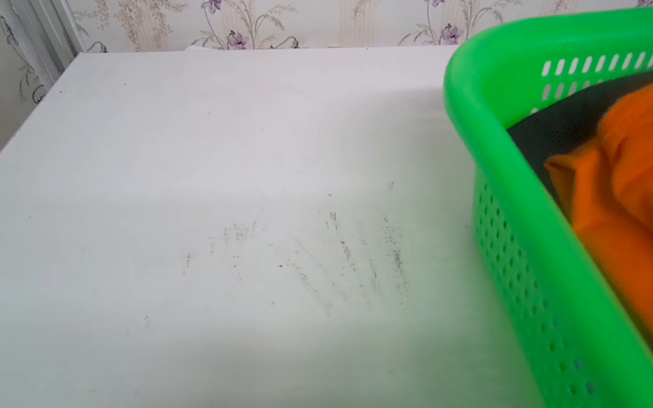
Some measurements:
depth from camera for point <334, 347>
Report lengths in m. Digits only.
0.186
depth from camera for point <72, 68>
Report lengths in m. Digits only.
0.373
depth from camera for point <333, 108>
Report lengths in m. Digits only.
0.322
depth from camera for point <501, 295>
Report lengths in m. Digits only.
0.195
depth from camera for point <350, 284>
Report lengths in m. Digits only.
0.210
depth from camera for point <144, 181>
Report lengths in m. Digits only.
0.267
